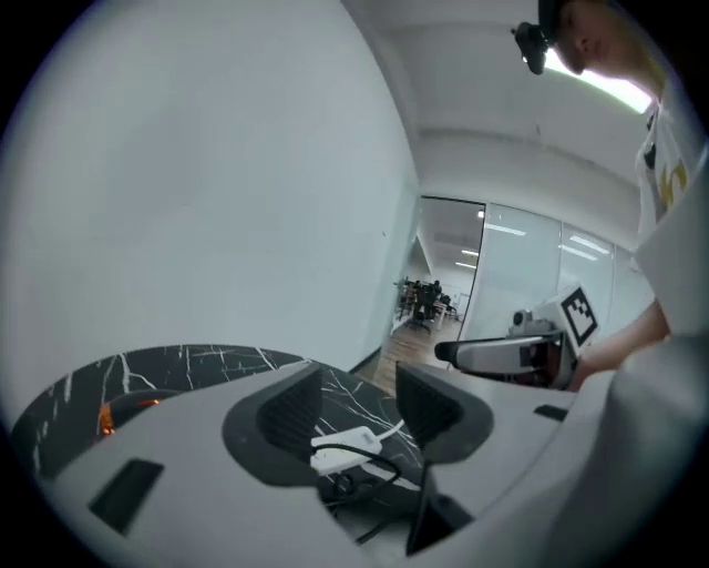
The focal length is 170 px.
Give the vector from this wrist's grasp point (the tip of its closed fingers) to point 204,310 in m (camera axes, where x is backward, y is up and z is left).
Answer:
(-0.282, -0.019, 0.450)

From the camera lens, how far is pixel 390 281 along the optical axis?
1.78 meters

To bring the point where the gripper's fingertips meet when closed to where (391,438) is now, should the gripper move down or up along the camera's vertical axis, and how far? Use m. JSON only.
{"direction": "down", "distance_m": 0.260}

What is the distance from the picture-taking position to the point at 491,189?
5.137 ft

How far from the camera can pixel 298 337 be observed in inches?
30.93

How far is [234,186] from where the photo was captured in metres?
0.38

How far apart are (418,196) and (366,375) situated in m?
2.28

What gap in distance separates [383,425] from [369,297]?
1.14m

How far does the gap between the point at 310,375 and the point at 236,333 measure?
590 millimetres

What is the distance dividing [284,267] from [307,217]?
230 mm

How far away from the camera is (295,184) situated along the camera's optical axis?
556 millimetres

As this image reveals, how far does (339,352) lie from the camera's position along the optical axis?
119.5cm

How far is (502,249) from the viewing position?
5.557 feet

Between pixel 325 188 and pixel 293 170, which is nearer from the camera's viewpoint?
pixel 293 170

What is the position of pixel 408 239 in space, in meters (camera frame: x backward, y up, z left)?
(-2.004, 0.585, -0.675)

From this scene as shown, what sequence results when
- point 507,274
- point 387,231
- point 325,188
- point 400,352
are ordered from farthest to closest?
point 400,352 > point 507,274 > point 387,231 > point 325,188

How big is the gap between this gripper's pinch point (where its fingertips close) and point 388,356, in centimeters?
236.0

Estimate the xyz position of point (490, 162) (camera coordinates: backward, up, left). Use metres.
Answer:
(-1.478, 1.562, -1.720)

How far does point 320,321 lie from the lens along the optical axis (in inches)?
36.02

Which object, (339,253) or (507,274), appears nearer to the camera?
(339,253)

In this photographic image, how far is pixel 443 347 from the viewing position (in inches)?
6.90

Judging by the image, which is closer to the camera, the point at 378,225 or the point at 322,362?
the point at 322,362

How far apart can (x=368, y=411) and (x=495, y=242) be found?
2413mm

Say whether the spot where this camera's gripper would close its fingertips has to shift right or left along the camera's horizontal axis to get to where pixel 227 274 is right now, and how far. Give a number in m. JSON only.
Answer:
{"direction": "left", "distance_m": 0.396}

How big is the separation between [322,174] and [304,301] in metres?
0.58

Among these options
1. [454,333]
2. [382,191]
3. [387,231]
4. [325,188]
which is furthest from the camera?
[454,333]

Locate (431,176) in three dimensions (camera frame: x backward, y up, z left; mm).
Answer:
(-1876, 1444, -1022)
